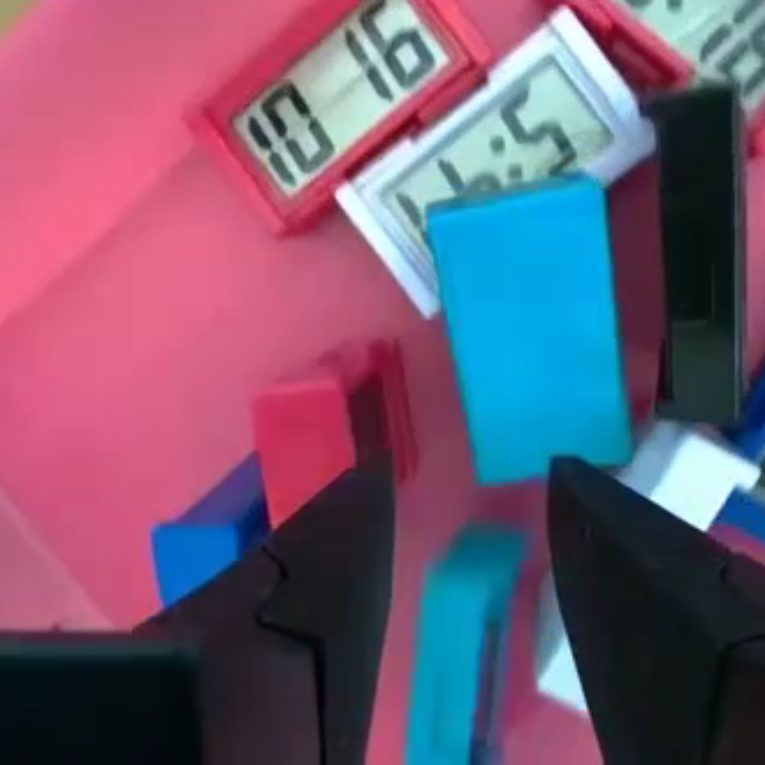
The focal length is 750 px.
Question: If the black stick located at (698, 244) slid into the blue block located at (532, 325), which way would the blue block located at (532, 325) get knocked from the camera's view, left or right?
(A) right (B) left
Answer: B

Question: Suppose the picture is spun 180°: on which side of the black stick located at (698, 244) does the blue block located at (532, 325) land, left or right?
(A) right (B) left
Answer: A

